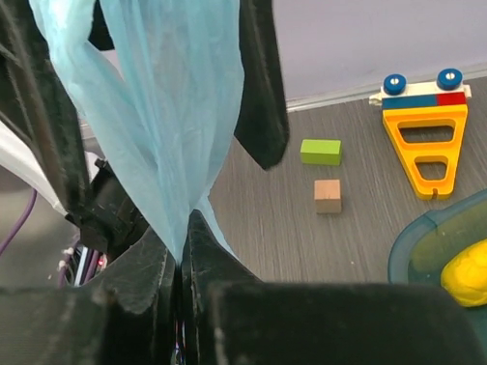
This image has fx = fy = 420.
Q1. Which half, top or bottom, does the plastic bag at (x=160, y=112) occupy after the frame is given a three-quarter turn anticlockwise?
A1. Top.

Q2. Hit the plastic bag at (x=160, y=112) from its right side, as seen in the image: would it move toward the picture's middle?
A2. No.

